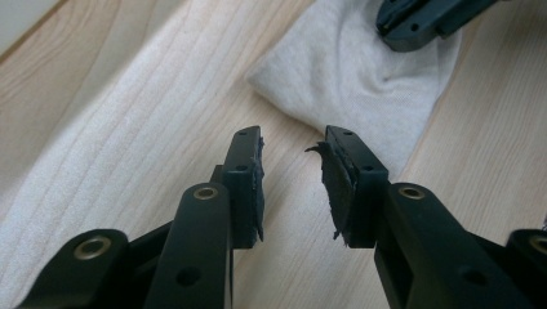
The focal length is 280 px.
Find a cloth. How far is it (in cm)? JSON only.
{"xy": [330, 75], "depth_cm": 12.6}
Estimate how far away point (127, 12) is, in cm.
14.0
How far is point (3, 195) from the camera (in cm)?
11.5
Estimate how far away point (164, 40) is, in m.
0.140
